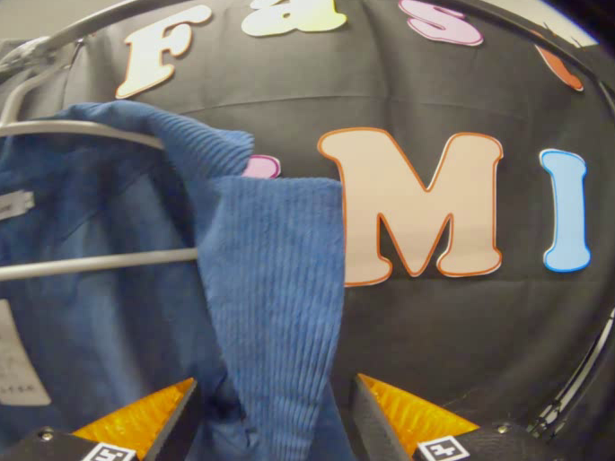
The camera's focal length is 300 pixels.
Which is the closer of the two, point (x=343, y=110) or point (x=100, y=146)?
Point (x=100, y=146) is closer to the camera.
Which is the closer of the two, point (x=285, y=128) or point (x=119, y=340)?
Point (x=119, y=340) is closer to the camera.
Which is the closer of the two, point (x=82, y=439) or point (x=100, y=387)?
Point (x=82, y=439) is closer to the camera.
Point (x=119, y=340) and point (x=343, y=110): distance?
Just about 50cm.
